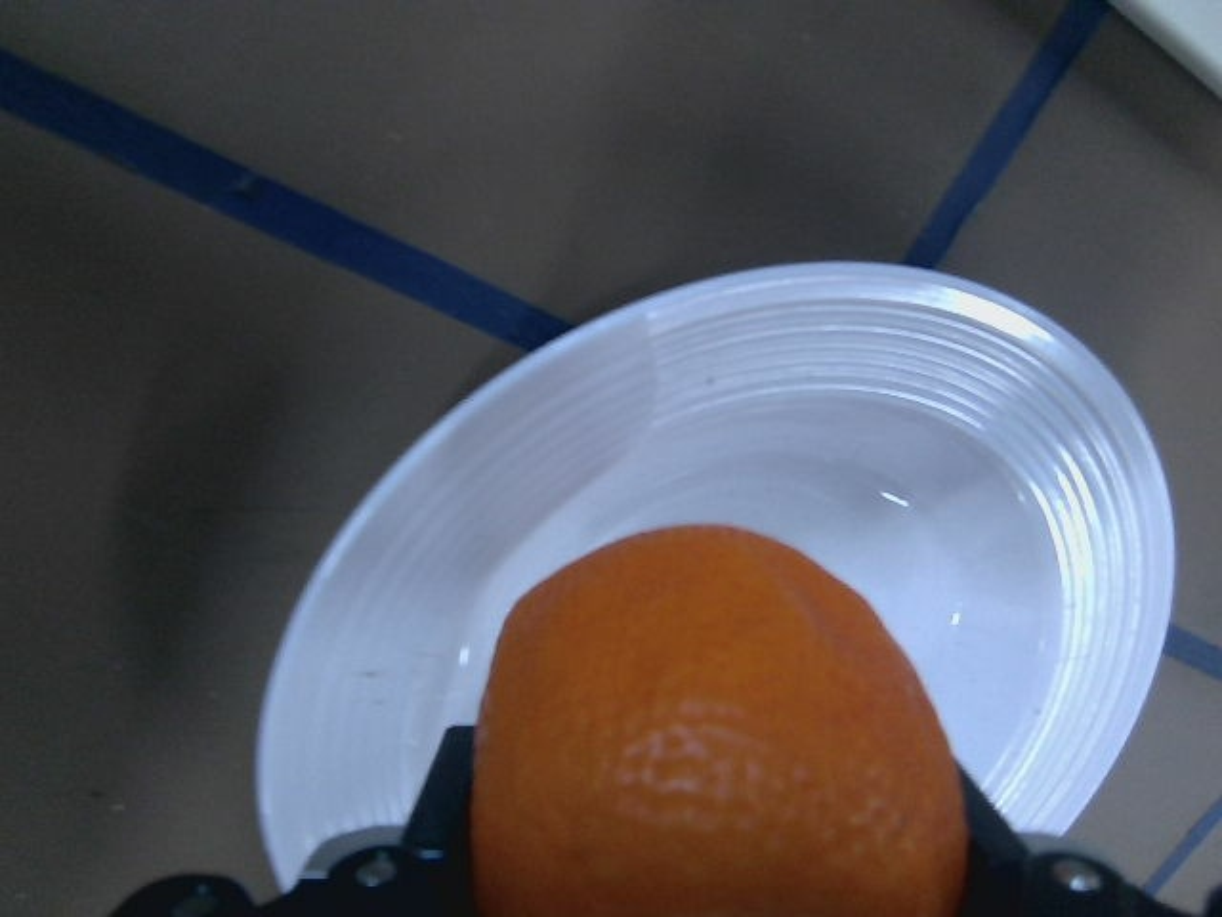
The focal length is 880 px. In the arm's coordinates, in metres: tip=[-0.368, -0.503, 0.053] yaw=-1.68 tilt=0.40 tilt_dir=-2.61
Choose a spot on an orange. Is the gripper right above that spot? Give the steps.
Orange: pixel (711, 736)
Going straight down, the gripper lands at: (604, 596)
Offset right in the picture: about -0.010 m (measured parallel to the ground, though from here the point appears right of the landing spot)
Offset up in the picture: about 0.044 m (measured parallel to the ground, though from here the point appears below the landing spot)
Picture right, in the arm's axes = (cos(yaw), sin(yaw)) = (cos(-1.68), sin(-1.68)) = (-0.109, -0.994)
Picture up, in the arm's axes = (-sin(yaw), cos(yaw)) = (0.994, -0.109)
Move = offset right * picture right + offset up * picture up = -0.010 * (-0.109, -0.994) + 0.044 * (0.994, -0.109) = (0.045, 0.005) m
Target = tip + move = (-0.368, -0.503) + (0.045, 0.005) = (-0.323, -0.498) m
Distance to move = sqrt(0.045^2 + 0.005^2) = 0.045 m
Lined up (within 0.02 m)? 0.045 >= 0.02, so no
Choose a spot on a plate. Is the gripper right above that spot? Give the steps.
Plate: pixel (888, 419)
Going straight down, the gripper lands at: (604, 596)
Offset right in the picture: about 0.062 m
Offset up in the picture: about 0.046 m
Picture right, in the arm's axes = (cos(yaw), sin(yaw)) = (cos(-1.68), sin(-1.68)) = (-0.109, -0.994)
Picture up, in the arm's axes = (-sin(yaw), cos(yaw)) = (0.994, -0.109)
Move = offset right * picture right + offset up * picture up = 0.062 * (-0.109, -0.994) + 0.046 * (0.994, -0.109) = (0.039, -0.067) m
Target = tip + move = (-0.368, -0.503) + (0.039, -0.067) = (-0.329, -0.570) m
Distance to move = sqrt(0.039^2 + (-0.067)^2) = 0.078 m
Lined up (within 0.02 m)? 0.078 >= 0.02, so no
